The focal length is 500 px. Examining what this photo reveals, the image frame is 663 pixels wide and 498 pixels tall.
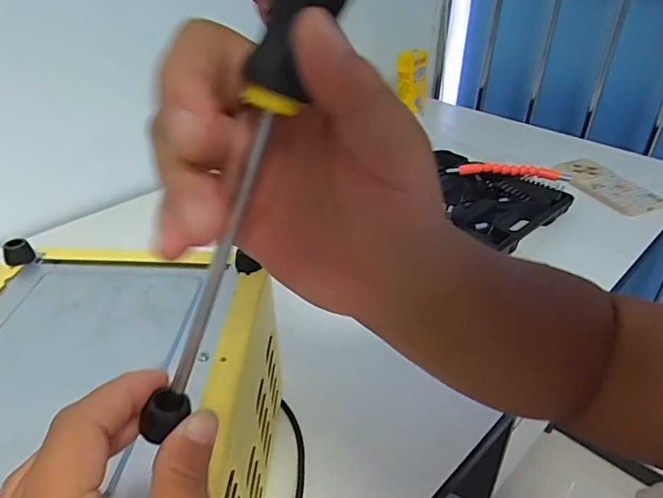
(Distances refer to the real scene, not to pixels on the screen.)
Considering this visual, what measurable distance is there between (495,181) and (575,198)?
0.114 meters

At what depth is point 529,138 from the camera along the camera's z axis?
3.412ft

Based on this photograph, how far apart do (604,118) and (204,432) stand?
3.683 ft

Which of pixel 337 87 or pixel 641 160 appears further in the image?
pixel 641 160

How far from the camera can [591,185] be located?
0.796 m

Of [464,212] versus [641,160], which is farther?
[641,160]

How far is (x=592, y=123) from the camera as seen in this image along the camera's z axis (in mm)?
1069

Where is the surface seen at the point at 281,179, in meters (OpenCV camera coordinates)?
(-0.017, -0.024, 0.173)

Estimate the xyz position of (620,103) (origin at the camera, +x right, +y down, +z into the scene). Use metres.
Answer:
(0.587, -0.296, 1.020)

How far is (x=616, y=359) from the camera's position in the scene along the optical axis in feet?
0.955

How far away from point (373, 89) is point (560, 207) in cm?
64.5

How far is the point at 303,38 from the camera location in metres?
0.125

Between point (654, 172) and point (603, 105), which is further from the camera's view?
point (603, 105)

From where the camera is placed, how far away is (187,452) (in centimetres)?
17.6

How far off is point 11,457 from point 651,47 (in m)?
1.139

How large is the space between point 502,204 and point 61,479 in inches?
27.35

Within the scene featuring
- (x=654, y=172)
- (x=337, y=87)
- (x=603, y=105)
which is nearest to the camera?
(x=337, y=87)

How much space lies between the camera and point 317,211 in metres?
0.169

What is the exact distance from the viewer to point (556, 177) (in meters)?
0.736

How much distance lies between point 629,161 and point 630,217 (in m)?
0.257

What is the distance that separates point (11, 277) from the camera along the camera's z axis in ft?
1.124

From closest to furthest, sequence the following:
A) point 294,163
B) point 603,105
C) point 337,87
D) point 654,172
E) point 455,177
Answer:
point 337,87 < point 294,163 < point 455,177 < point 654,172 < point 603,105

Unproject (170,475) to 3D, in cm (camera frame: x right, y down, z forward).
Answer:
(-5.4, 7.6, 16.9)
